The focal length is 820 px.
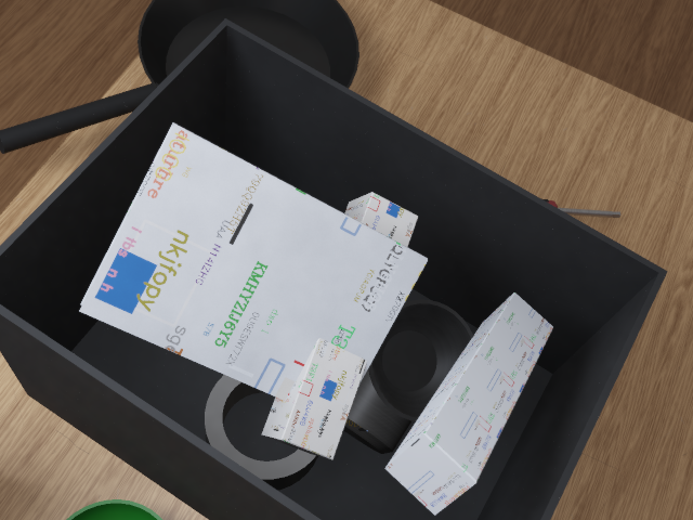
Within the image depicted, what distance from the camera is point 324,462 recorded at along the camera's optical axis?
0.729 meters

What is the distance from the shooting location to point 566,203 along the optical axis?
905 millimetres

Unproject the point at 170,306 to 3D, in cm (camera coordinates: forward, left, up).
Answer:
(54.4, 11.8, -3.1)

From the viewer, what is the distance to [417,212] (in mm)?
721

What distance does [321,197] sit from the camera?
788 millimetres

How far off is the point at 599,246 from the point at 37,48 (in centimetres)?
160.1

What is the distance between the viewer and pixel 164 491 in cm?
70.0

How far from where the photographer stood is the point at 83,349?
74.6cm

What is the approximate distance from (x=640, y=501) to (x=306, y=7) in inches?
25.15

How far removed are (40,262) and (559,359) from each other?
47.0 centimetres

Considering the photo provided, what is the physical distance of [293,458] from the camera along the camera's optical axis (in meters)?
0.678

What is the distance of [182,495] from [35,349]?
0.199m

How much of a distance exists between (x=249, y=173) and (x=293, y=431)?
0.585 ft

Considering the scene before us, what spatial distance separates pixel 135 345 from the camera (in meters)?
0.755

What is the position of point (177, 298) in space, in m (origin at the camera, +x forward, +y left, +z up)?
(0.544, 0.113, -0.026)

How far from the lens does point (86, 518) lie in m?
0.661

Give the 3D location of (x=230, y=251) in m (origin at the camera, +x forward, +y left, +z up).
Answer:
(0.547, 0.078, 0.005)
